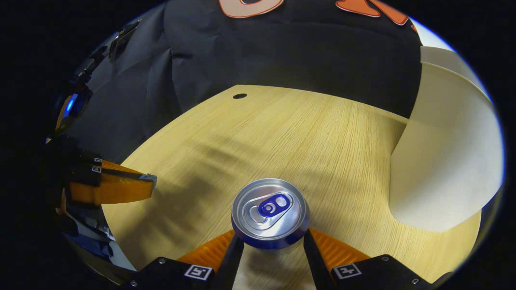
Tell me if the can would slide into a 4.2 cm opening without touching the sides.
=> no
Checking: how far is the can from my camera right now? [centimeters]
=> ~10.3 cm
